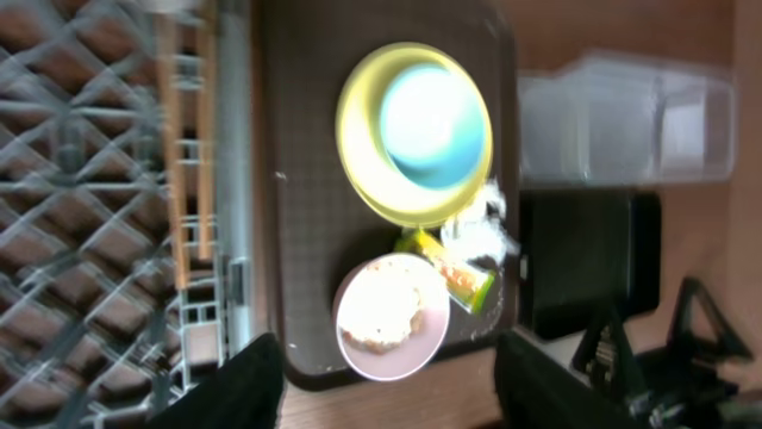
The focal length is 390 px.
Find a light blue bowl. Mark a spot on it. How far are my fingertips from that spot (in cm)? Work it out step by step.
Where the fingertips would meet: at (380, 352), depth ≈ 9.5 cm
Light blue bowl: at (432, 119), depth ≈ 42.1 cm
Forward = object depth - fingertip depth = 42.1 - 9.5 = 32.6 cm
Right of the fingertips ≈ 5.4 cm
Down from the fingertips ≈ -13.8 cm
Total distance = sqrt(forward^2 + right^2 + down^2) = sqrt(32.6^2 + 5.4^2 + (-13.8)^2) = 35.8 cm
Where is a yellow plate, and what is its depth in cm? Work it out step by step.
Location: (413, 206)
Edges: (372, 52), (453, 213)
Size in pixels = sqrt((453 - 372)^2 + (213 - 52)^2) = 180 px
Actual size ≈ 18.6 cm
Distance = focal length * actual size / size in pixels = 390 * 18.6 / 180 = 40.3 cm
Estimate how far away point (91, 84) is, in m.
0.284
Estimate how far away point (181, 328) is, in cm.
31.7
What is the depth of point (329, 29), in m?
0.369
